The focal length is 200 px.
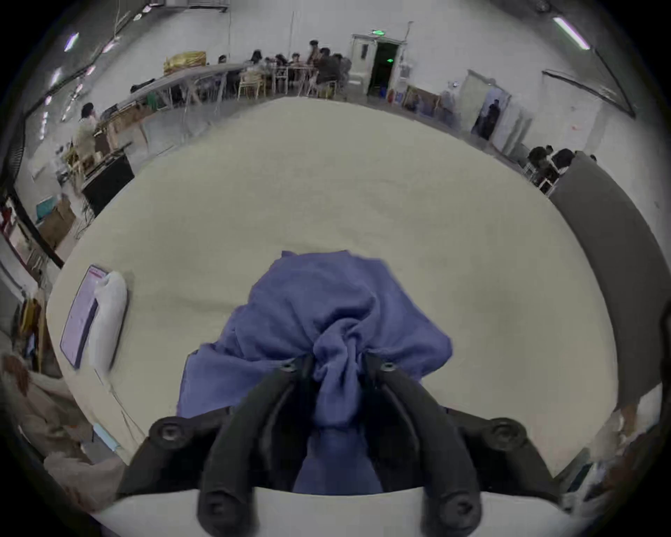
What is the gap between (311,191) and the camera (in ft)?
1.016

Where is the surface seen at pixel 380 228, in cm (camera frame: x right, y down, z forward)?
(6.5, -6.0, 28.1)

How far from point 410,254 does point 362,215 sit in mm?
92

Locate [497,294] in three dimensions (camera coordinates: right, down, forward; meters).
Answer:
(0.256, 0.040, 0.246)

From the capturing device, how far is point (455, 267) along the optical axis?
0.855ft

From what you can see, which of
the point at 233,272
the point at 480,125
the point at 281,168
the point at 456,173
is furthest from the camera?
the point at 480,125

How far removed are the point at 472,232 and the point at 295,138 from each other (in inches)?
18.70

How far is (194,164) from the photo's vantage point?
1.119ft

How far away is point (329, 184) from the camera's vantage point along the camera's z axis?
326 mm

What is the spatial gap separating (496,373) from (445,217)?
10.84 inches

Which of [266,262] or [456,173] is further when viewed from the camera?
[456,173]

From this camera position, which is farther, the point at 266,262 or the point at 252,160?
the point at 252,160

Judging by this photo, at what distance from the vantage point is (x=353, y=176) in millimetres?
356

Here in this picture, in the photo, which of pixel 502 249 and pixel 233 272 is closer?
pixel 233 272

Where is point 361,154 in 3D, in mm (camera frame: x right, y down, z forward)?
(61, -277, 426)

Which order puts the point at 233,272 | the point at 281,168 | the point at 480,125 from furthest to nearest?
the point at 480,125
the point at 281,168
the point at 233,272

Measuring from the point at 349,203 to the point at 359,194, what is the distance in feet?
0.114

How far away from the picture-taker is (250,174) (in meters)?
0.322

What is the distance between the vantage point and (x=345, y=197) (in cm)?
31.1

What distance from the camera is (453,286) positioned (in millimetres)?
242

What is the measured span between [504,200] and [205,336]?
800mm

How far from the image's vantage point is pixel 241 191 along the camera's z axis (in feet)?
0.958

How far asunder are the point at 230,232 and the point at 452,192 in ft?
1.527
